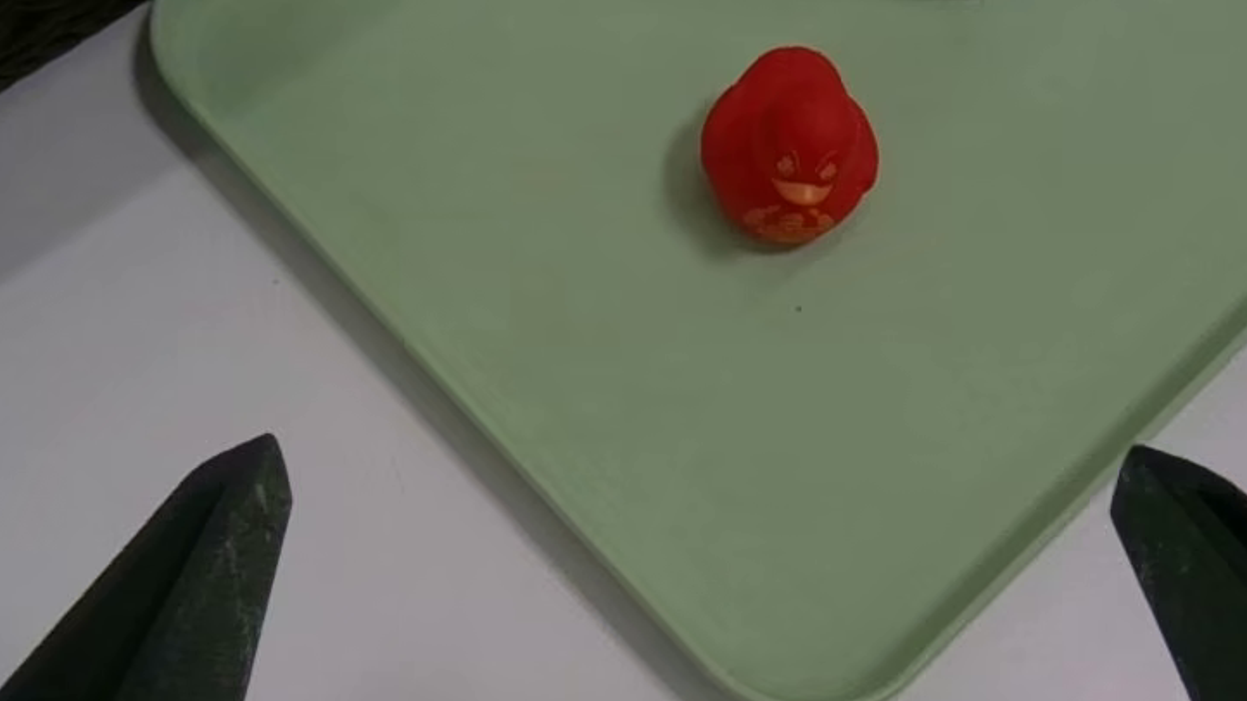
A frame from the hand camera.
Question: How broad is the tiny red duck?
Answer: Roughly 4.1 centimeters.

